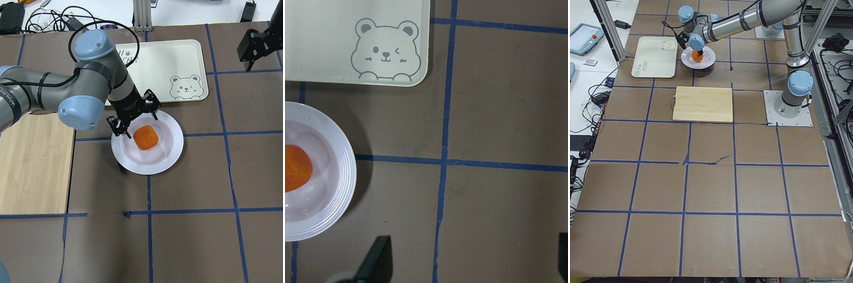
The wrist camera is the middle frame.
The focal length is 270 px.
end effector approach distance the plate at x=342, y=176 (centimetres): 28.8
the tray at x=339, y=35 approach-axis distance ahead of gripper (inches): 12.5
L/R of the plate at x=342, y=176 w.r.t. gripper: left
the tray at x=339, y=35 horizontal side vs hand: left
